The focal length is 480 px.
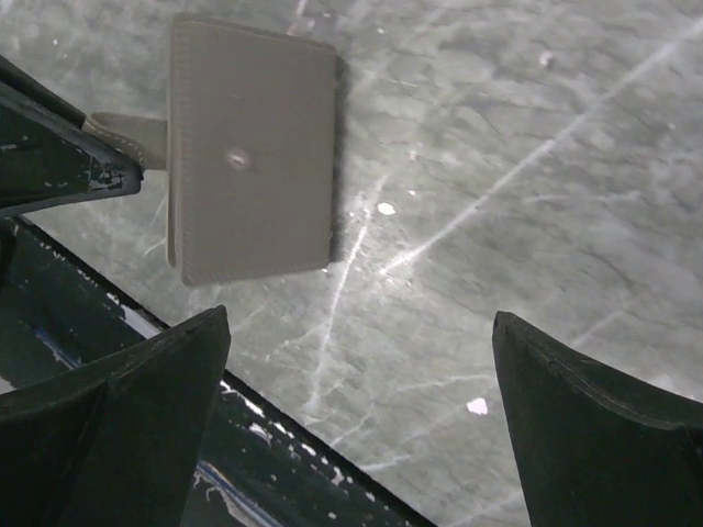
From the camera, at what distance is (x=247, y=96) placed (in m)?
0.196

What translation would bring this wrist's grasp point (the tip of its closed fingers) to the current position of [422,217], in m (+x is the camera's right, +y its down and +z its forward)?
(0.032, -0.040, 0.076)

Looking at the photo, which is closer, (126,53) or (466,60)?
(466,60)

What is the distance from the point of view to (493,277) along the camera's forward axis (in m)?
0.217

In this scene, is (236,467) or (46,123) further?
(236,467)

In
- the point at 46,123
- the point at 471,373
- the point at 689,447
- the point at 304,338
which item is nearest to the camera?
the point at 689,447

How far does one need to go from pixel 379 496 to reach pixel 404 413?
0.181ft

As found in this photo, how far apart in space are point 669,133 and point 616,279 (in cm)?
6.2

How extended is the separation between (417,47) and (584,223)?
0.107 m

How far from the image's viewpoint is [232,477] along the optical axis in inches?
11.84

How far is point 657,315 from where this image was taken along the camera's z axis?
193 millimetres

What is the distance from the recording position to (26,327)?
0.348m

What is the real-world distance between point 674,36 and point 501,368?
14.7 centimetres

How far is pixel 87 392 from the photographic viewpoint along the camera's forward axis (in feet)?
0.276

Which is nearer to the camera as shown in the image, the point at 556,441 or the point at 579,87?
the point at 556,441

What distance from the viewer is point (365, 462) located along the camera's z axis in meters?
0.262

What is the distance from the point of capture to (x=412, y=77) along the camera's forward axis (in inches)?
8.52

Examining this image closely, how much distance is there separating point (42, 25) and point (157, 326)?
0.198 meters

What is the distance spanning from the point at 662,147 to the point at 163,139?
0.661ft

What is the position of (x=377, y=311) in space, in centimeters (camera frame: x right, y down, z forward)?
(1.3, 2.4, 24.3)

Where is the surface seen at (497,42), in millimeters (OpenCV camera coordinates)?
(62, -95, 200)

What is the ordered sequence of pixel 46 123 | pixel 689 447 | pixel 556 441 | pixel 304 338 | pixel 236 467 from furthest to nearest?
pixel 236 467
pixel 304 338
pixel 46 123
pixel 556 441
pixel 689 447

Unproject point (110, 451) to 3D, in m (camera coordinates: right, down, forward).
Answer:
(-0.043, 0.034, 0.087)

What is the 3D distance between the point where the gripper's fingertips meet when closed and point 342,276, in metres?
0.099

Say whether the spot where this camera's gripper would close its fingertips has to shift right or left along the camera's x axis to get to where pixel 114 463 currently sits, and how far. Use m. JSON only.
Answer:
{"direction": "left", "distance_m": 0.046}

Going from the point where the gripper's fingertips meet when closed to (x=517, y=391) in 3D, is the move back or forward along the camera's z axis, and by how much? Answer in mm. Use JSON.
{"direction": "back", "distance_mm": 28}

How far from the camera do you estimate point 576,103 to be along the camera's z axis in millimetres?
192
